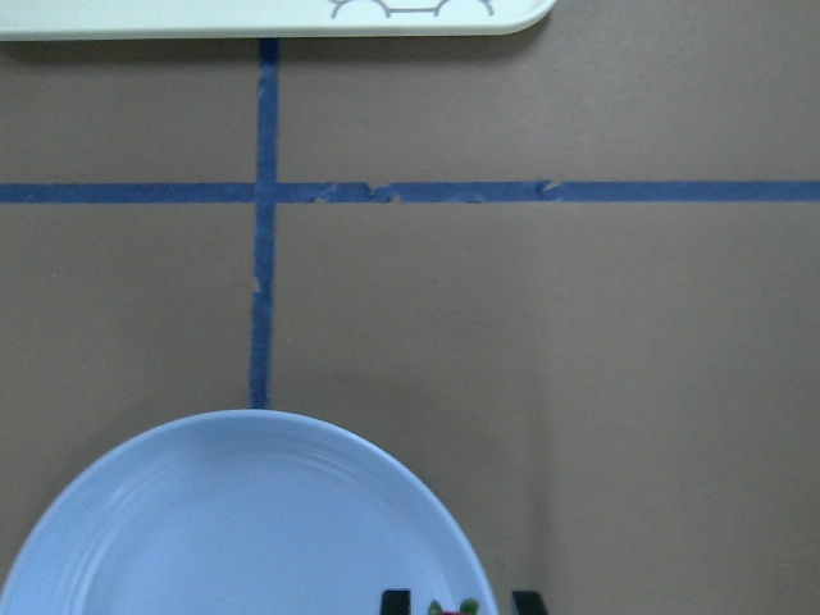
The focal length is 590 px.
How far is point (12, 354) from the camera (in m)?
0.272
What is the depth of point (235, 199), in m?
0.278
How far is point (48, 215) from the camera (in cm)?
28.1
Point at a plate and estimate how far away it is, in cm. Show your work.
Location: (244, 525)
Endpoints: (46, 512), (447, 512)
Span in the image = 447 - 46 = 401 px
Physical span ≈ 16.2 cm
Distance from the camera = focal length × physical span / span in the image = 590 × 16.2 / 401 = 23.8 cm
